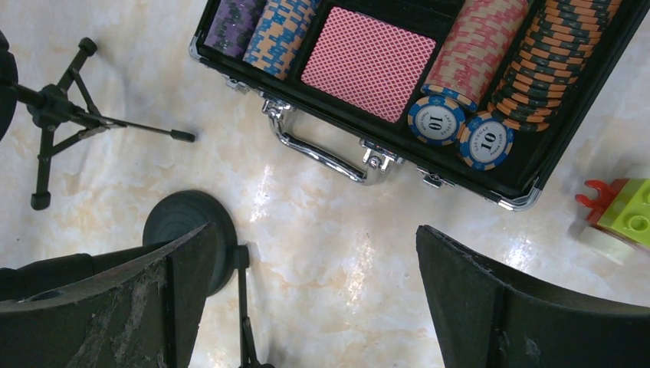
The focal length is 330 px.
Given the tripod near (53,110) and the case handle near (378,159), the closer one to the gripper is the case handle.
